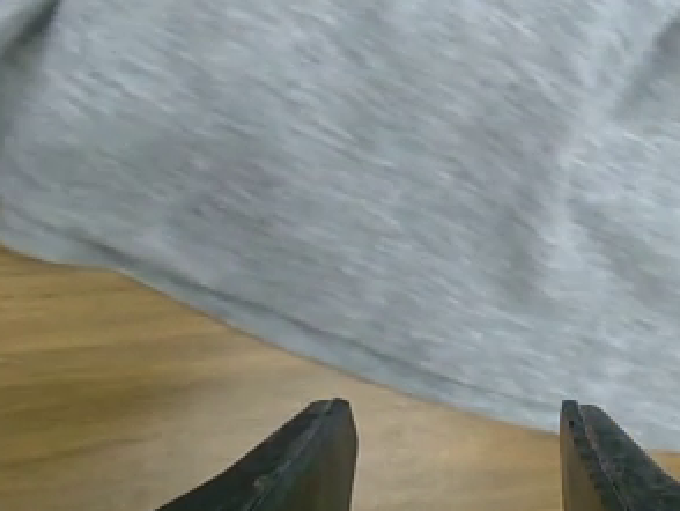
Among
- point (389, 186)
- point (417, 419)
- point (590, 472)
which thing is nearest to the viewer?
point (590, 472)

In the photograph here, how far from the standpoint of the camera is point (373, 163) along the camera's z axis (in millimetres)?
188

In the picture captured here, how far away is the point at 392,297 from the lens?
20.8 centimetres

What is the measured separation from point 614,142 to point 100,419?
130 millimetres

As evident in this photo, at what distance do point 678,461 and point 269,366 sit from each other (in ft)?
0.421

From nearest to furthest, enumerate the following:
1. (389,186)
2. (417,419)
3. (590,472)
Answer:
(590,472)
(389,186)
(417,419)

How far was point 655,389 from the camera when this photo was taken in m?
0.243

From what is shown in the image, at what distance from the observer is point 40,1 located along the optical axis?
16.3 cm

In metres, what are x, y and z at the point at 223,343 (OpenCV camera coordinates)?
(-0.024, 0.019, 0.197)

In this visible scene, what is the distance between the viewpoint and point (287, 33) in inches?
6.71

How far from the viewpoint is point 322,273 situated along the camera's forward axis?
0.199m

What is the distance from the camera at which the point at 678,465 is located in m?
0.250

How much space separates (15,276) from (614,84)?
5.07 inches

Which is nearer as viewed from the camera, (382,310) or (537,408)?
(382,310)

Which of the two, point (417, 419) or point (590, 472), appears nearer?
point (590, 472)

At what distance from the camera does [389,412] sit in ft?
0.699

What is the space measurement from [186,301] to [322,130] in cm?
4.6

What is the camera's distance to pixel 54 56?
6.50 inches

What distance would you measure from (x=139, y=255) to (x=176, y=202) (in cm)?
1.2

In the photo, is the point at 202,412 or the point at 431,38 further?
the point at 202,412

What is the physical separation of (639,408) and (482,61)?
117 millimetres

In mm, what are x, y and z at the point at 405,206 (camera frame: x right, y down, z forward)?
(14, -10, 197)

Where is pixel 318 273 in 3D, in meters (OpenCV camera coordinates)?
(-0.004, 0.004, 0.198)
